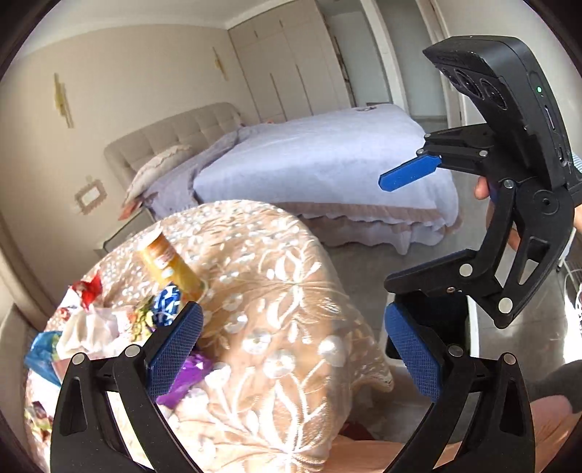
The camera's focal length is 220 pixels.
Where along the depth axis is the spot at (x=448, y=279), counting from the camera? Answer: Looks like 8.8 cm.
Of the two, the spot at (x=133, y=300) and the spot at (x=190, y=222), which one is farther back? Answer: The spot at (x=190, y=222) is more distant.
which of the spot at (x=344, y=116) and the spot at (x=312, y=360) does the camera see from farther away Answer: Farther: the spot at (x=344, y=116)
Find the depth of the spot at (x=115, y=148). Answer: Roughly 130.8 cm.
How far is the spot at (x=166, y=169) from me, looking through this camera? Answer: Somewhere near 142.1 cm.
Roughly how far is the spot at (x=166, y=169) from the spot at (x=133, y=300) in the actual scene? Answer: 148.8 cm or so.
